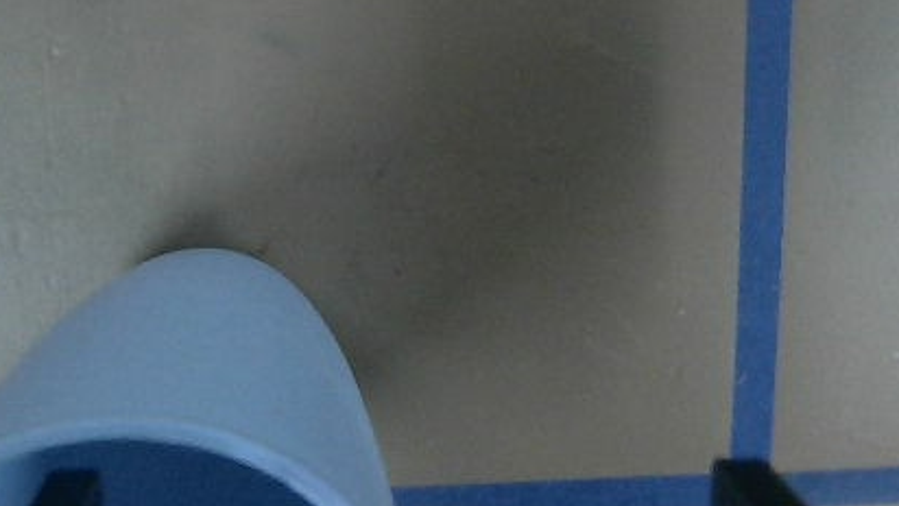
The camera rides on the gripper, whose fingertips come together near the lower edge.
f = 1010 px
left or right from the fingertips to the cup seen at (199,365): Left.
